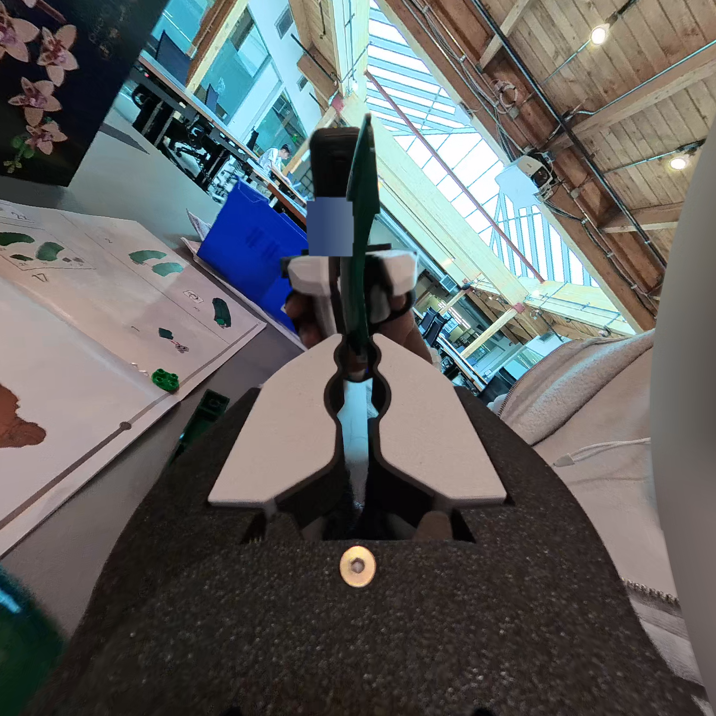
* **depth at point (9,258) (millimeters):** 173
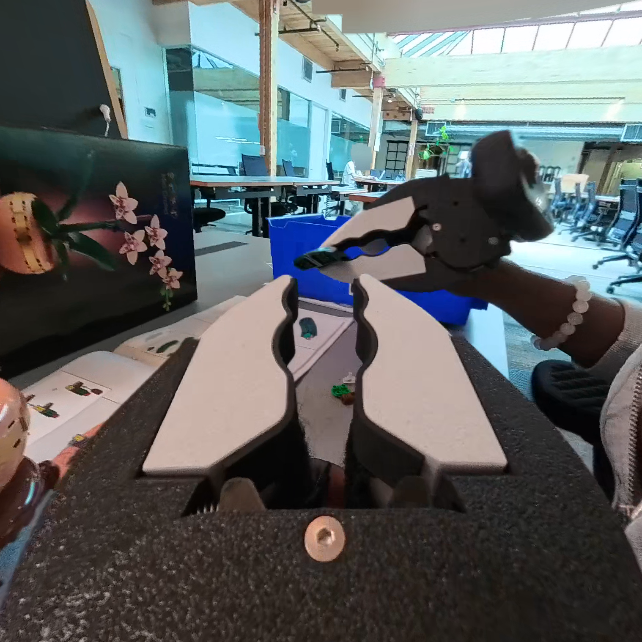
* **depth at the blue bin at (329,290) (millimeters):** 469
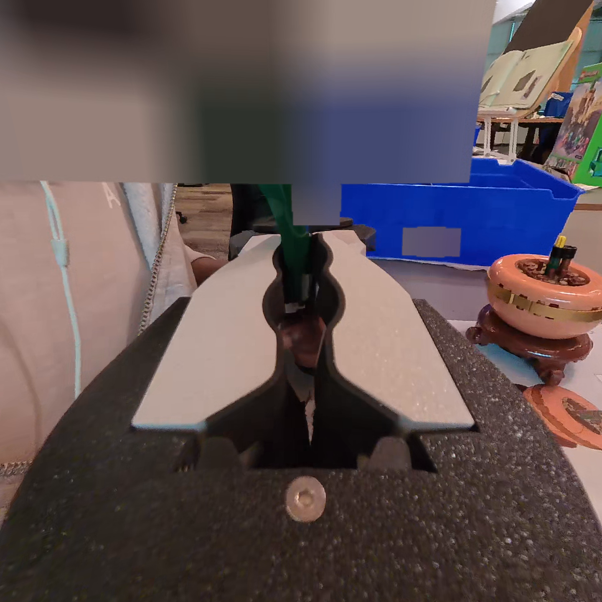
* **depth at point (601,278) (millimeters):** 245
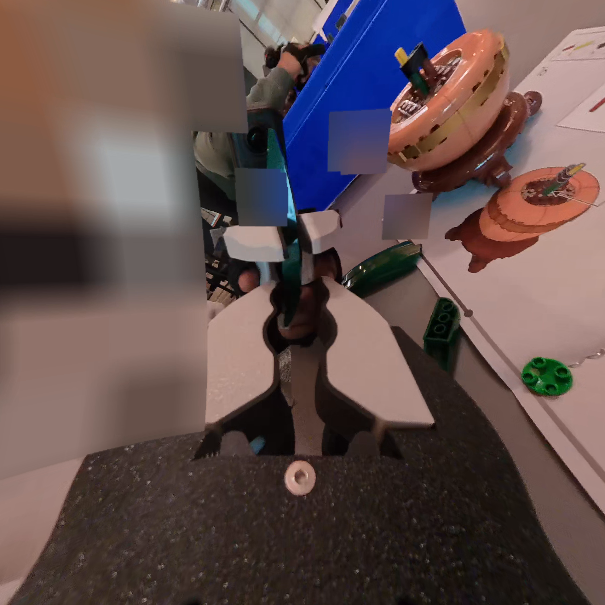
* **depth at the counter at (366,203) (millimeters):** 313
